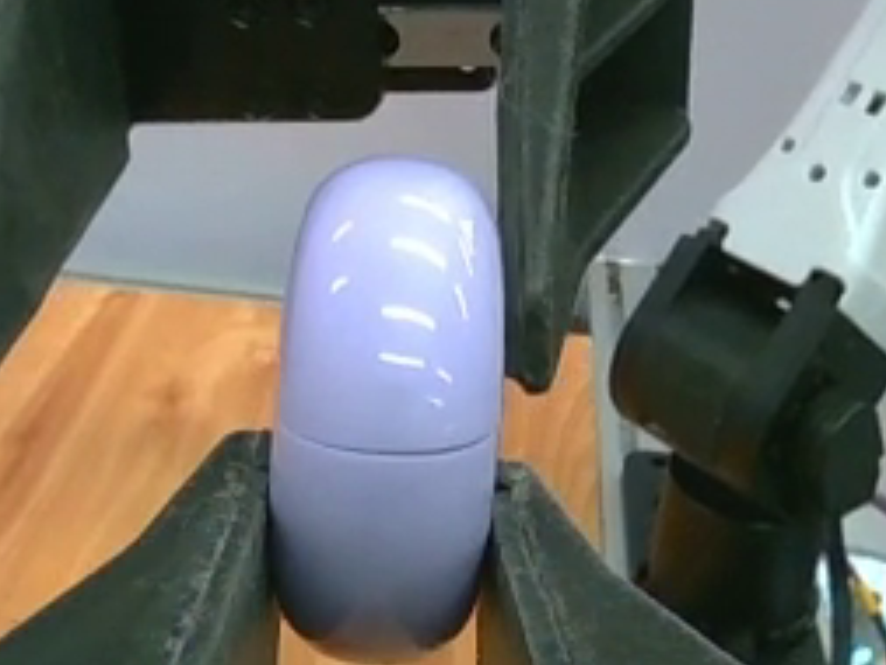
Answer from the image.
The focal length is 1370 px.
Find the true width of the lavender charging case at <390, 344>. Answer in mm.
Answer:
About 19 millimetres
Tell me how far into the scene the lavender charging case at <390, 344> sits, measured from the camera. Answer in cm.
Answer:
About 11.5 centimetres
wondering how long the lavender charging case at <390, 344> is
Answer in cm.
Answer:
About 4.5 centimetres
